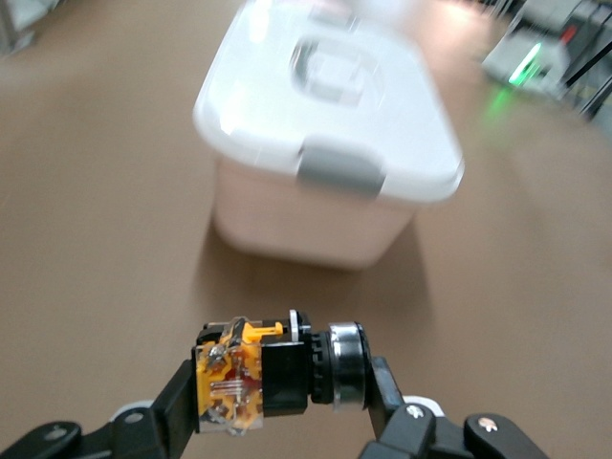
<question>Pixel (x=191, y=401) is it farther from camera than pixel (x=301, y=248)? True or false?</question>
<answer>False</answer>
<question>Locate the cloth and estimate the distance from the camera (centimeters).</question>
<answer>I can't see the cloth here.</answer>
<question>Estimate the distance that separates the switch at pixel (x=257, y=375) and pixel (x=318, y=42). Measure in centimeters. Answer in a sentence.</question>
<answer>distance from the switch at pixel (x=257, y=375) to pixel (x=318, y=42) is roughly 40.1 centimetres</answer>
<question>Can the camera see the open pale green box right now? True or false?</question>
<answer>False</answer>
